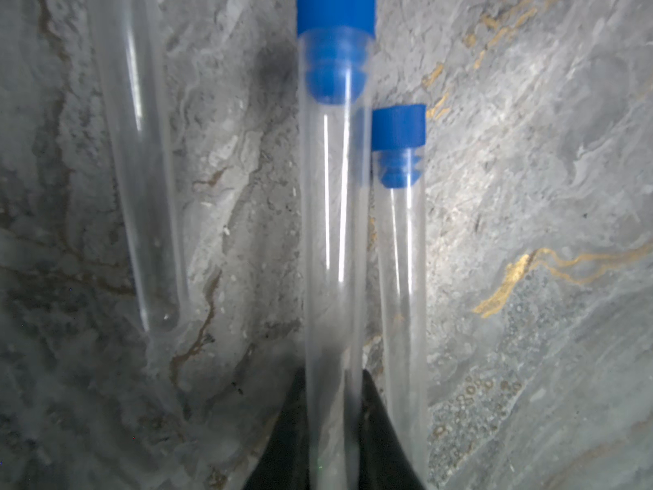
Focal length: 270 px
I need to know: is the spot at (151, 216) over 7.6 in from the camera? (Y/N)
N
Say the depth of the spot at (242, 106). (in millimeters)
Approx. 82 mm
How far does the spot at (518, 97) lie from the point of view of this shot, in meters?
Approx. 0.080 m
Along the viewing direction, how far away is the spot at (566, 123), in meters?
Approx. 0.083 m
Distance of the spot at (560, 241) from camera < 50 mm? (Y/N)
N
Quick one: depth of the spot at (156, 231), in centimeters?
Approx. 9.0 cm
